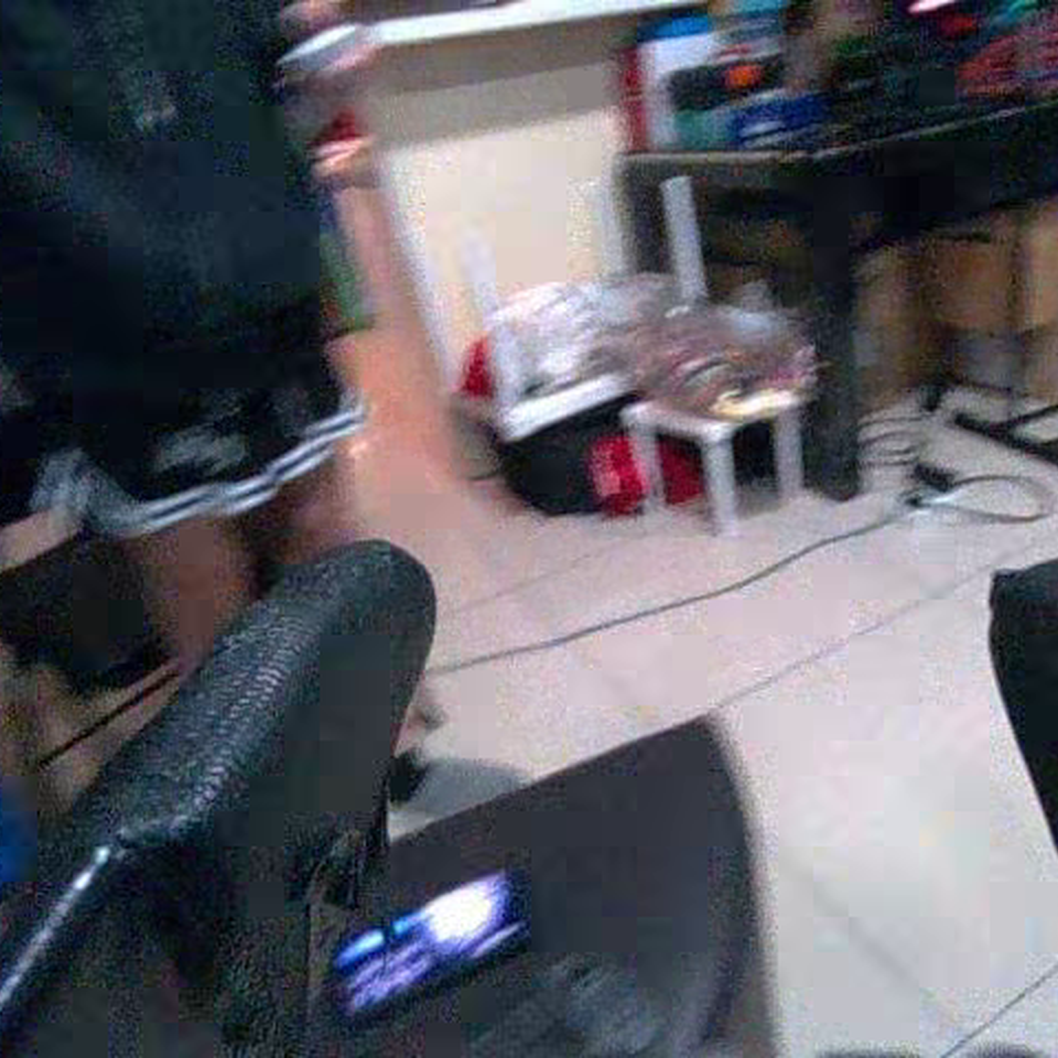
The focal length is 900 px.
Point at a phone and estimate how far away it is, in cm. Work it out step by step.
Pixel: (424, 948)
Edges: (333, 991), (527, 902)
Size in pixels = √((527 − 333)² + (991 − 902)²) = 213 px
Actual size ≈ 14.3 cm
Depth = focal length × actual size / size in pixels = 900 × 14.3 / 213 = 60.4 cm
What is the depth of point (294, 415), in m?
0.954
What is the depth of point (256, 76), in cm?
87.7
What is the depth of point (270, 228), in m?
0.885
